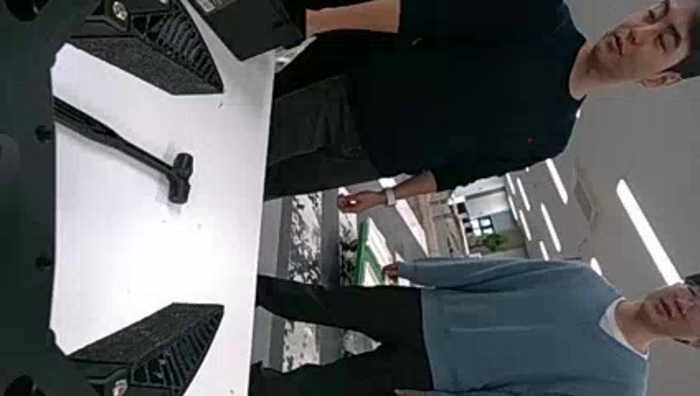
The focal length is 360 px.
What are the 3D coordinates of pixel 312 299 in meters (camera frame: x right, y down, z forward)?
(-0.169, 0.409, 1.421)

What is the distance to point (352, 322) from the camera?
1337mm

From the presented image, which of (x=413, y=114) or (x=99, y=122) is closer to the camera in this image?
(x=99, y=122)

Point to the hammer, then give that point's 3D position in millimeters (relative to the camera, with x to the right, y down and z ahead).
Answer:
[180, 179], at (-230, -23, 470)

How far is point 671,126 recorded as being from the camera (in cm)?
295.2

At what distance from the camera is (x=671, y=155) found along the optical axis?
3.040 meters

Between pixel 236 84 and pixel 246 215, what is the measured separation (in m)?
0.265

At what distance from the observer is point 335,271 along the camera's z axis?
2759mm

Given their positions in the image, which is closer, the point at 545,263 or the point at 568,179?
the point at 545,263

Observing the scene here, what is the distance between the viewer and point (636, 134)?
353.7cm

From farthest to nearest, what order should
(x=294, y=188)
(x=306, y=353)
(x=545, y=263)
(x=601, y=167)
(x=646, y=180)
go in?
(x=601, y=167), (x=646, y=180), (x=306, y=353), (x=545, y=263), (x=294, y=188)

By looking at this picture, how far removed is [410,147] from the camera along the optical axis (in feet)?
3.196

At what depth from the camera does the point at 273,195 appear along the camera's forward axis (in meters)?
1.211

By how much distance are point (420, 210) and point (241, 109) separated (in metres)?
6.759

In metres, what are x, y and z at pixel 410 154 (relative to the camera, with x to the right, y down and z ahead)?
(0.150, -0.116, 0.988)

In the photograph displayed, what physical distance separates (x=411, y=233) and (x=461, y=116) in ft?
17.167

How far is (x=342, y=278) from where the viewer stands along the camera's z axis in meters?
2.845

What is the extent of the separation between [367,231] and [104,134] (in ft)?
9.076
